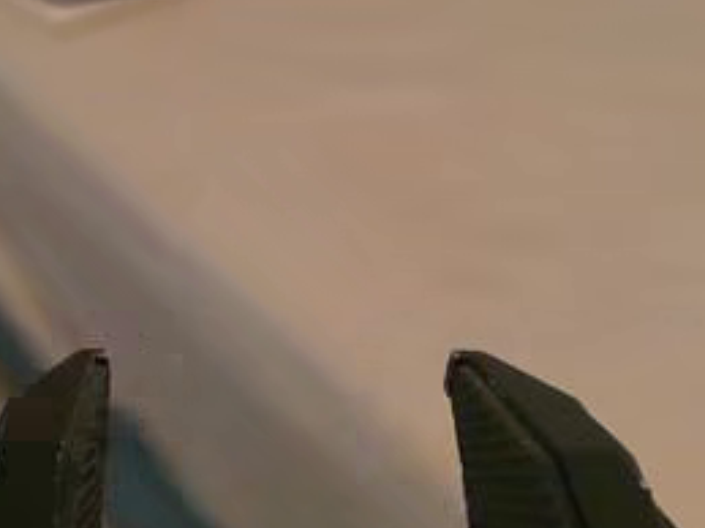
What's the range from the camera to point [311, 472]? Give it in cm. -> 53.4
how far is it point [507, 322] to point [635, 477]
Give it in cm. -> 47.2
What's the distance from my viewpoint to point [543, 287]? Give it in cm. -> 58.7
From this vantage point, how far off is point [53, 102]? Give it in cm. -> 76.6
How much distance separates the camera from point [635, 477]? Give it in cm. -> 9.0
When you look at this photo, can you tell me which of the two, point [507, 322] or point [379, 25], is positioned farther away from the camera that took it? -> point [379, 25]
